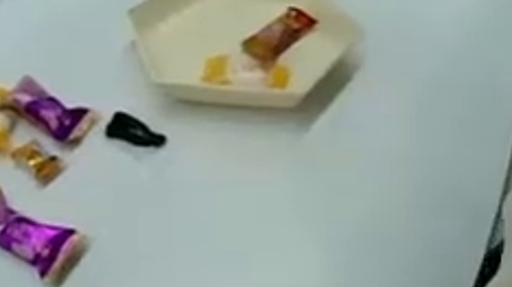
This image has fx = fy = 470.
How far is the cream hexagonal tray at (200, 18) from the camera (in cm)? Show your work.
Physical span ≈ 20.8 cm
Opposite edges: (137, 32), (353, 46)
Apparent span = √((353 - 137)² + (46 - 32)²) = 216 px
Distance from the camera = focal length · physical span / apparent span = 470 · 20.8 / 216 = 45.3 cm
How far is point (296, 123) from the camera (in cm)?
37.0
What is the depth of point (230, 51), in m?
0.43
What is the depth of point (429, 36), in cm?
48.5
